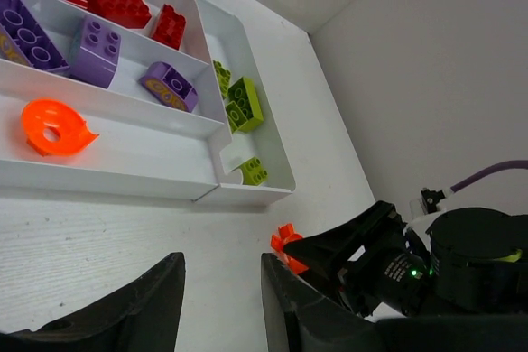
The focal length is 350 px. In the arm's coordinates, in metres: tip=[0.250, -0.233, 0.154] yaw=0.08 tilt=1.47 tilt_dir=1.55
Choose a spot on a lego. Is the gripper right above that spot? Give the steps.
Lego: pixel (11, 26)
Going straight down, the gripper lands at: (87, 328)
Offset right in the image ≈ -0.114 m
Offset up in the image ≈ 0.200 m
Image right, in the arm's axes = (cos(yaw), sin(yaw)) = (cos(0.08), sin(0.08)) = (0.997, 0.080)
Image up, in the arm's axes = (-sin(yaw), cos(yaw)) = (-0.080, 0.997)
Move = offset right · image right + offset up · image up = -0.114 · (0.997, 0.080) + 0.200 · (-0.080, 0.997) = (-0.130, 0.190) m
Goal = tip + move = (0.250, -0.233) + (-0.130, 0.190) = (0.120, -0.043) m
Length of the move = √((-0.130)² + 0.190²) = 0.230 m
Lined up (within 0.02 m)? 0.230 ≥ 0.02, so no
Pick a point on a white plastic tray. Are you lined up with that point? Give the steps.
White plastic tray: pixel (153, 149)
Going straight down, the gripper lands at: (87, 328)
Offset right in the image ≈ 0.024 m
Offset up in the image ≈ 0.177 m
Image right, in the arm's axes = (cos(yaw), sin(yaw)) = (cos(0.08), sin(0.08)) = (0.997, 0.080)
Image up, in the arm's axes = (-sin(yaw), cos(yaw)) = (-0.080, 0.997)
Move = offset right · image right + offset up · image up = 0.024 · (0.997, 0.080) + 0.177 · (-0.080, 0.997) = (0.010, 0.178) m
Goal = tip + move = (0.250, -0.233) + (0.010, 0.178) = (0.260, -0.055) m
Length of the move = √(0.010² + 0.178²) = 0.178 m
Lined up (within 0.02 m)? 0.178 ≥ 0.02, so no
